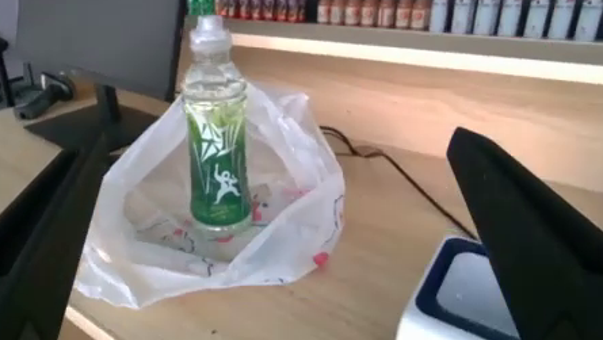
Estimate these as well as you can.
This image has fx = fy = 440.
The point at [317, 0] appears at a camera distance of 2390 millimetres.
The point at [260, 33] is at a depth of 667 millimetres.
The point at [252, 73] is at a depth of 799 millimetres.
Between the point at [50, 262] and the point at [15, 137], the one closer to the camera is the point at [50, 262].
Along the camera's viewing axis, the point at [193, 229] is 485 millimetres out.
Looking through the camera, the point at [290, 282] is about 404 millimetres away.
Taking depth into account, the point at [15, 137] and the point at [260, 33] are 477 millimetres apart.
